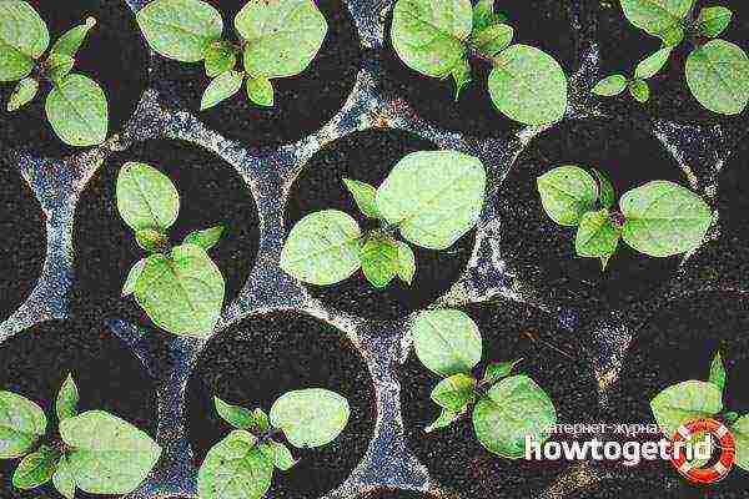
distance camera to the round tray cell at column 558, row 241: 36.4 cm
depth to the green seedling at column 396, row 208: 34.9 cm
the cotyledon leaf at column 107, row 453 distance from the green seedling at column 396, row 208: 9.9 cm
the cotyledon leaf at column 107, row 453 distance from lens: 35.0 cm
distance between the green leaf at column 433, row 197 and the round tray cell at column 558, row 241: 4.0 cm
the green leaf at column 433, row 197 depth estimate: 34.7 cm
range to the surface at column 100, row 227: 36.3 cm
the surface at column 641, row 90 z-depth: 36.0 cm
